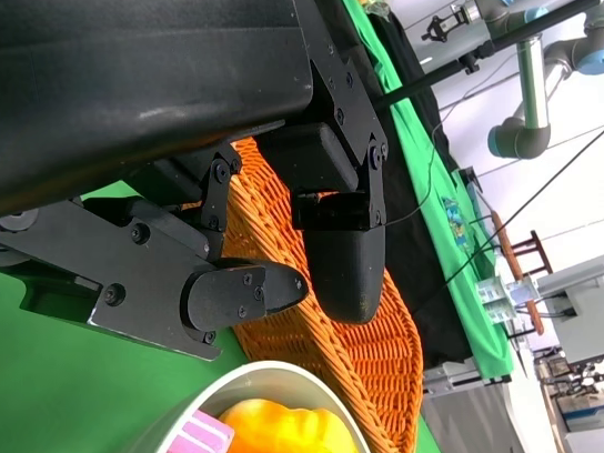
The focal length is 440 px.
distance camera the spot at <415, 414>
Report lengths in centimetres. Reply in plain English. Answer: It's 38.8 centimetres away.
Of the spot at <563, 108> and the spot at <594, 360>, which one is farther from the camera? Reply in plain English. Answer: It would be the spot at <563, 108>.
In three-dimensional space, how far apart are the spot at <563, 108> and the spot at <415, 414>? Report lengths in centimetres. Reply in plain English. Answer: Estimated: 180.5 centimetres.
